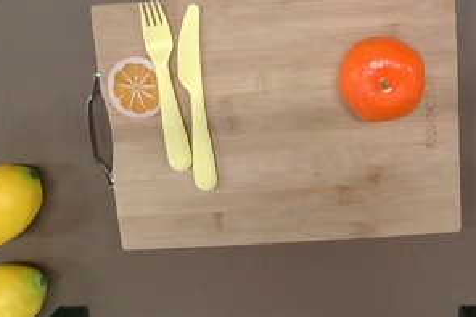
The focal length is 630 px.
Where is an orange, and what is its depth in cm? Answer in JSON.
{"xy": [383, 69], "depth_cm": 51.9}
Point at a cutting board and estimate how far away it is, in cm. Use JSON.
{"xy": [307, 172], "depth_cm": 59.3}
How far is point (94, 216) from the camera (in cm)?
61.7
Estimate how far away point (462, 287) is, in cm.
62.5
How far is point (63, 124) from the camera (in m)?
0.602
